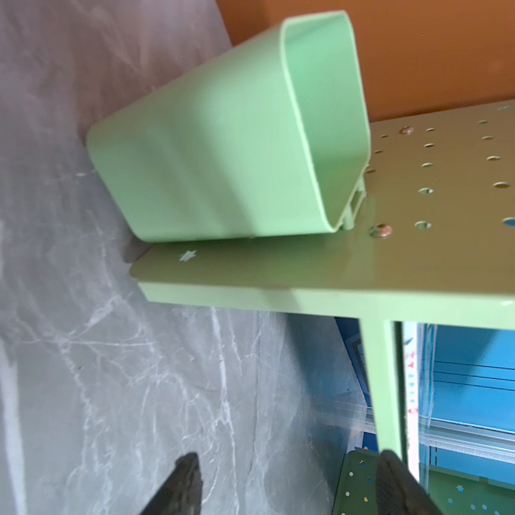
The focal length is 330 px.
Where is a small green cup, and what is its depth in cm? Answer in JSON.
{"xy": [230, 136], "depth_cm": 10.3}
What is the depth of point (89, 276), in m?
0.145
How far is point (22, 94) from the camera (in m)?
0.121
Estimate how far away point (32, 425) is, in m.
0.126
